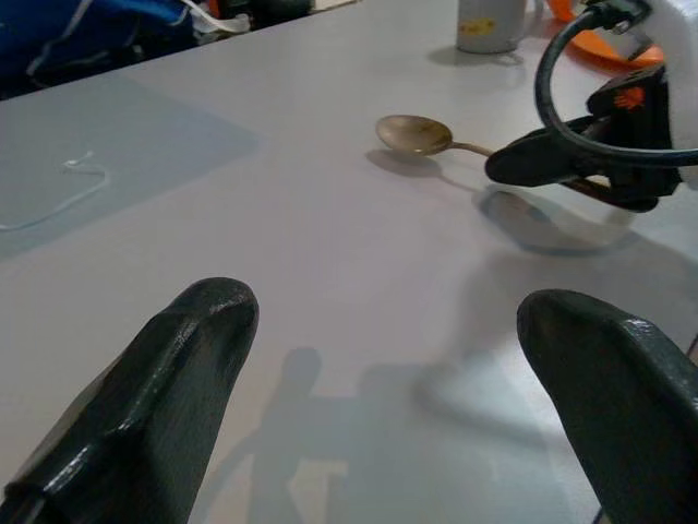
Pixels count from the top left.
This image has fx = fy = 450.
straight-line distance pixel (297, 349) to pixel (89, 30) (centimetres)	67
straight-line distance pixel (15, 391) to pixel (108, 56) (centimetres)	65
straight-line distance pixel (468, 103) to pixel (176, 310) (centimetres)	38
